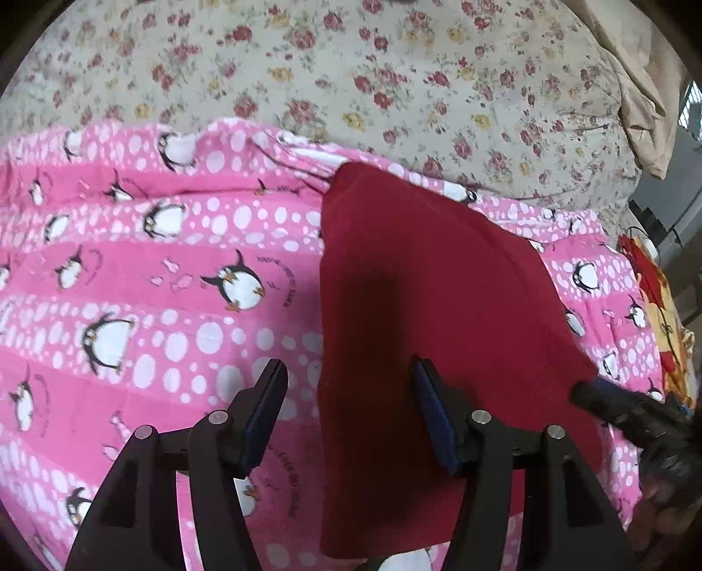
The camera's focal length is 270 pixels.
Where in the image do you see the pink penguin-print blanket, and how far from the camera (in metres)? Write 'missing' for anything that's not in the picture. [145, 281], 0.177 metres
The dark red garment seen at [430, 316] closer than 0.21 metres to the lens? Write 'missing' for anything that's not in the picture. yep
